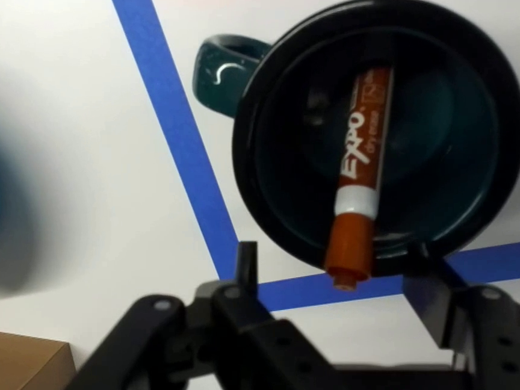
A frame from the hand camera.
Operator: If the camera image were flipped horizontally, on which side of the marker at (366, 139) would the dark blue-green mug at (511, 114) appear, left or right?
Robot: Left.
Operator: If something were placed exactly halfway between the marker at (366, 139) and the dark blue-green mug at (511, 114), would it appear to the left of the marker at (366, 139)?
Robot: No.
